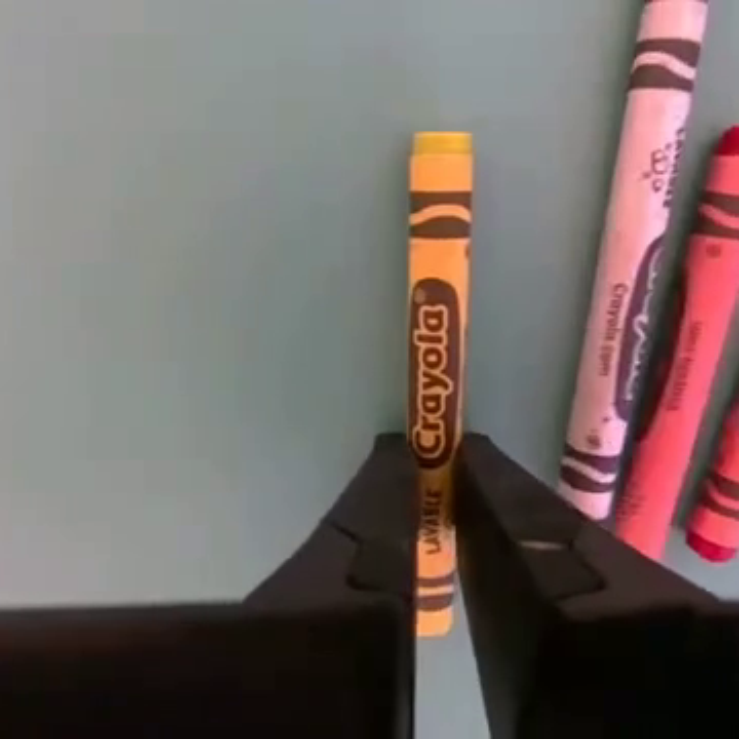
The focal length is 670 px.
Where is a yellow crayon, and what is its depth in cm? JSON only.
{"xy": [434, 391], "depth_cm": 9.6}
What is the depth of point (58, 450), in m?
0.102
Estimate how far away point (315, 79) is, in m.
0.094
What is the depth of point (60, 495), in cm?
10.3
